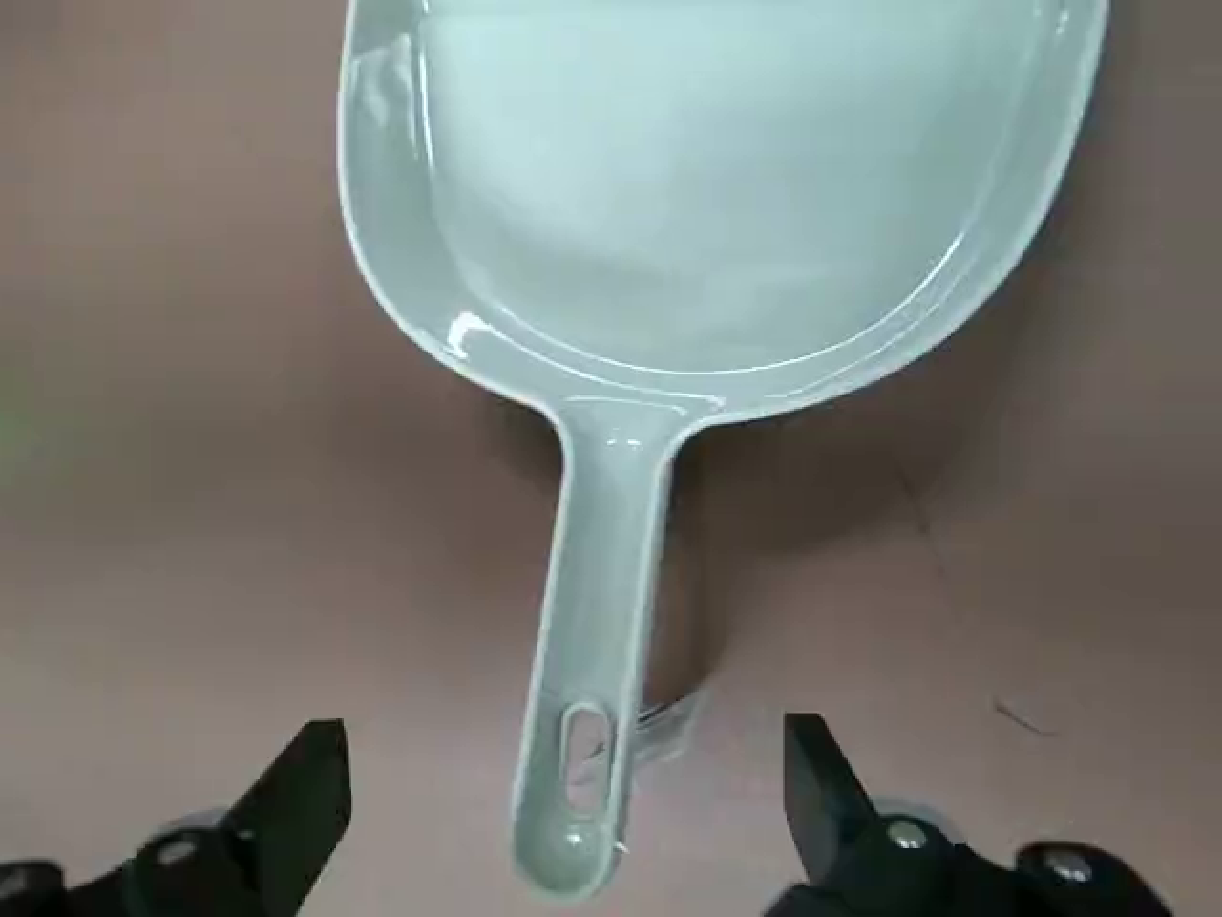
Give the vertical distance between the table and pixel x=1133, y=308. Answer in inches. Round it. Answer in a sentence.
Its height is 0 inches.
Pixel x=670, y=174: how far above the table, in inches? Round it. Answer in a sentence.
Its height is 0 inches.
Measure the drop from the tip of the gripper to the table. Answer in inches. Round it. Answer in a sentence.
The tips are 5 inches up.
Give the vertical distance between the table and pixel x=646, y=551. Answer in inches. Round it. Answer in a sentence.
Its height is 3 inches.
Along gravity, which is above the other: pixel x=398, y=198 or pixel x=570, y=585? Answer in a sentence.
Pixel x=570, y=585 is higher.
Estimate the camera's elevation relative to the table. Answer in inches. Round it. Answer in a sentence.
The camera is at 10 inches.
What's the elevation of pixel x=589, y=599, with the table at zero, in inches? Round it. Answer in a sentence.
It's 3 inches up.
